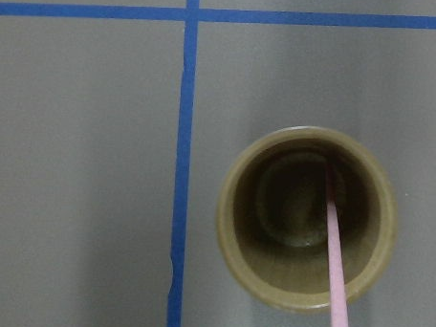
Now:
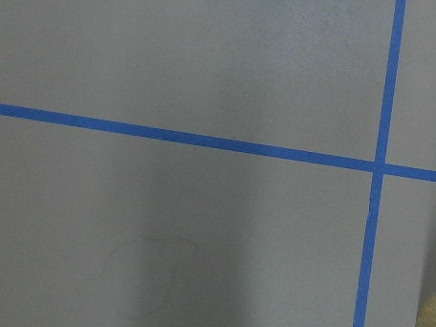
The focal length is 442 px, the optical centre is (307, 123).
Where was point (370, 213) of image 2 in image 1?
[186, 69]
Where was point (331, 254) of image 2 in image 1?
[141, 122]
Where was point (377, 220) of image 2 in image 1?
[194, 76]
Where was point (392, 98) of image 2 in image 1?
out of view
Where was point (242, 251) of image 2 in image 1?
[32, 131]
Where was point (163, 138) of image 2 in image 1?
out of view
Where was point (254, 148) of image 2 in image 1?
[39, 10]
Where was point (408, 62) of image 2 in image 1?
out of view
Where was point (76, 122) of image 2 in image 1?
out of view
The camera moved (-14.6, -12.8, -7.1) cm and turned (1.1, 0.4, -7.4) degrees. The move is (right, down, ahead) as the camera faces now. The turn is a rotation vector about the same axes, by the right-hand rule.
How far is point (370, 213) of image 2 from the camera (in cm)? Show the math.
In image 1: (186, 69)
Lens distortion: small
Without the rotation = (186, 69) rotated by (-1.1, -0.4, 7.4) degrees = (190, 62)
Parallax in x = 190 − 370 = -180 px
Pixels from centre = 190 − 307 = -117 px
Depth = (focal length × move right − pixels from centre × move ahead) ÷ parallax = (442 × (-14.6) − (-117) × (-7.1)) ÷ (-180) = (-6453.2 − 830.7) ÷ (-180) = -7283.9 ÷ (-180) = 40.5 cm
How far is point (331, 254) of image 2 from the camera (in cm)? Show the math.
In image 1: (141, 122)
Lens distortion: small
Without the rotation = (141, 122) rotated by (-1.1, -0.4, 7.4) degrees = (139, 109)
Parallax in x = 139 − 331 = -192 px
Pixels from centre = 139 − 307 = -168 px
Depth = (focal length × move right − pixels from centre × move ahead) ÷ parallax = (442 × (-14.6) − (-168) × (-7.1)) ÷ (-192) = (-6453.2 − 1192.8) ÷ (-192) = -7646 ÷ (-192) = 39.8 cm
